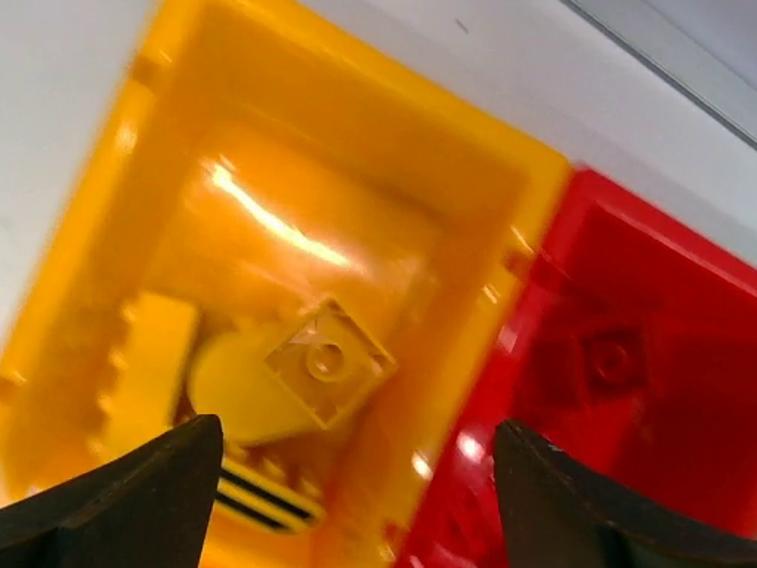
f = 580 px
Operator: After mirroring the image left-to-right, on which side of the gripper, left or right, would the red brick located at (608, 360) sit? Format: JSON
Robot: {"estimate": "left"}
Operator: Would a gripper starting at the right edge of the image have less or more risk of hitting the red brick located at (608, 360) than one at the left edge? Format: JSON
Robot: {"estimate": "more"}
